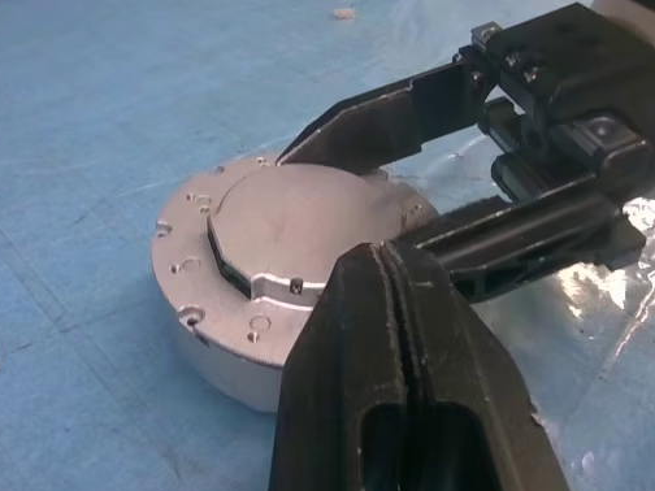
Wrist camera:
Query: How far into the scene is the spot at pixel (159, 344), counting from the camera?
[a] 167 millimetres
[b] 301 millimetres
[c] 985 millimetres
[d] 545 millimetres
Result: a
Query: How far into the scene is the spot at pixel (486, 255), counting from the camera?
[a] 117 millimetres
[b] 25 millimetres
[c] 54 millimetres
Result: a
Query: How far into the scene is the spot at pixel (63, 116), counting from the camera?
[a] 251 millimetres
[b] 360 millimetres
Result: a
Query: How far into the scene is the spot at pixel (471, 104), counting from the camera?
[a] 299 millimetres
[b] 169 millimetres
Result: b
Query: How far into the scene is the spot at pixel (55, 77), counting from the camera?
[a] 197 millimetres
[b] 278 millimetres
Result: b
